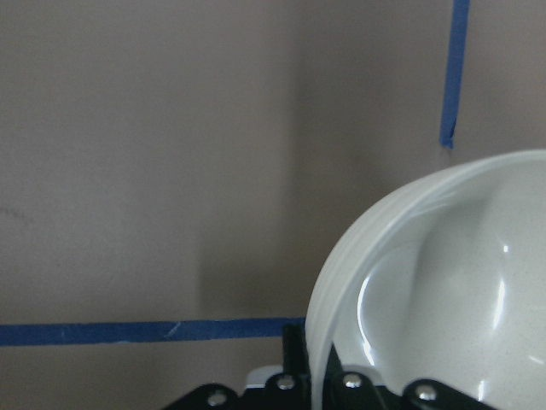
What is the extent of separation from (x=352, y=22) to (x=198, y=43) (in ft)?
0.257

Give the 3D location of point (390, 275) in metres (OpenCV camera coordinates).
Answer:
(0.054, 0.035, 0.195)

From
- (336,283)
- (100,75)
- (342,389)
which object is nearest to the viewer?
(342,389)

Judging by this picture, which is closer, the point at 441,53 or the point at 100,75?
the point at 100,75

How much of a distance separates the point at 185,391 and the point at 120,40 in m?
0.177

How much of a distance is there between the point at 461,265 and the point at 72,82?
201 millimetres

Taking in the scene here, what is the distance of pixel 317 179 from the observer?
210 mm

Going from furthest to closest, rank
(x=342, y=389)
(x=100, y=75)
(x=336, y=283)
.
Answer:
(x=100, y=75), (x=336, y=283), (x=342, y=389)

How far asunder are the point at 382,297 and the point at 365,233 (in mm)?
60

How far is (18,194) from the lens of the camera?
18.1cm

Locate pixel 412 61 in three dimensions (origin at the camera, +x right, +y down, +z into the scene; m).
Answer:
(0.070, -0.075, 0.212)

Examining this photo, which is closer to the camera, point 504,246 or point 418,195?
point 418,195

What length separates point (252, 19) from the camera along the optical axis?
0.629 feet

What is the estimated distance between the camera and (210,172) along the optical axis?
19.8cm

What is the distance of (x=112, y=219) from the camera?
0.191m

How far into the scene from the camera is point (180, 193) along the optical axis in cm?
19.6

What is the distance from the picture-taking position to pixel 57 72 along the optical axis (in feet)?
0.583

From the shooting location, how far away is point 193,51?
18.8 cm

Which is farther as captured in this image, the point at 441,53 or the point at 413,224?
the point at 441,53

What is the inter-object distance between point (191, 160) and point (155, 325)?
0.086m

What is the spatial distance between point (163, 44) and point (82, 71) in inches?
1.50

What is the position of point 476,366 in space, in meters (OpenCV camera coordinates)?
(0.095, 0.079, 0.192)

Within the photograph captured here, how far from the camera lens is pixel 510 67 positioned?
0.225 meters
